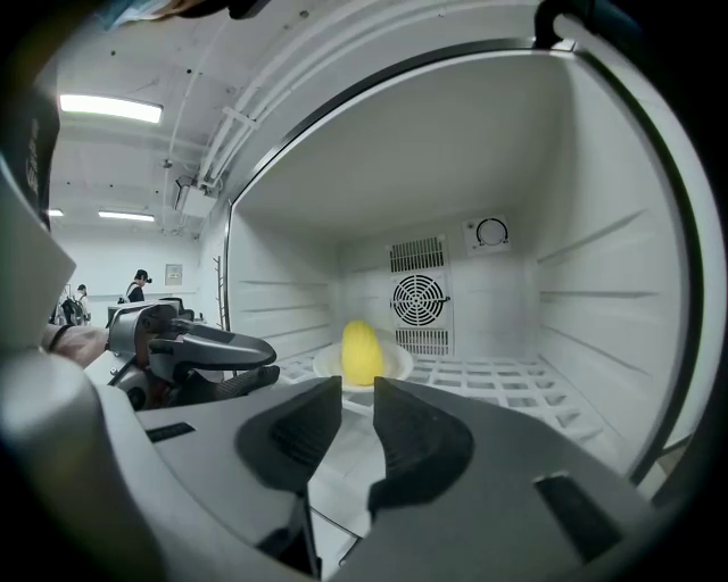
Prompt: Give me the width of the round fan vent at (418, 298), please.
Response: 8.1 cm

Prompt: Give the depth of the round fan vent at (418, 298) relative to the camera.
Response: 26.6 cm

